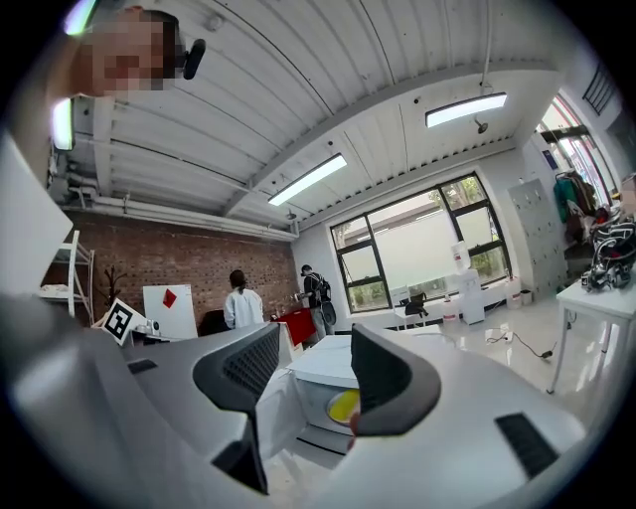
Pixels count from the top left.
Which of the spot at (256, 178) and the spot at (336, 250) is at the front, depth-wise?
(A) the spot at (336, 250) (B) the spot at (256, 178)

B

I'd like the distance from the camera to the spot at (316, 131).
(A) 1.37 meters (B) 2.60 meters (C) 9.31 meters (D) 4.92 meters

A

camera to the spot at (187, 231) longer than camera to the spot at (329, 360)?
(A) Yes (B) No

A

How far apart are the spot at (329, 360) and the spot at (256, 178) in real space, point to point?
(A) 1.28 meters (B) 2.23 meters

B

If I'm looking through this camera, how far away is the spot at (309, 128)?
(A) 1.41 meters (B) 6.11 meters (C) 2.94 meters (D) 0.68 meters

A

